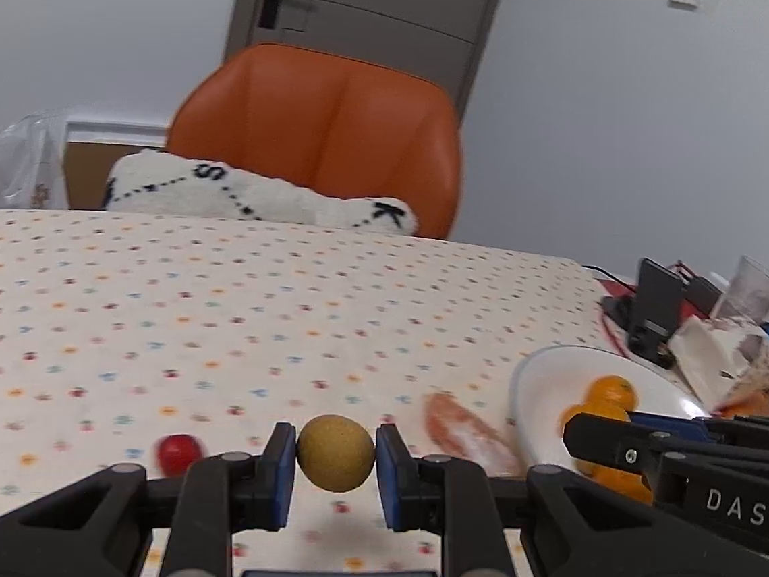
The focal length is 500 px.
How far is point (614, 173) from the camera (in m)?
1.092
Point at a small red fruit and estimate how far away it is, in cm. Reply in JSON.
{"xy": [177, 451], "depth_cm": 20.9}
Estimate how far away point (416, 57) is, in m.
1.580
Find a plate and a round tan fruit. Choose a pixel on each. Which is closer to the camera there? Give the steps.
Plate: at (546, 385), depth ~ 31.2 cm
Round tan fruit: at (336, 453), depth ~ 13.5 cm
Comparison: 13.5 < 31.2
Answer: round tan fruit
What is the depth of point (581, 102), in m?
1.182
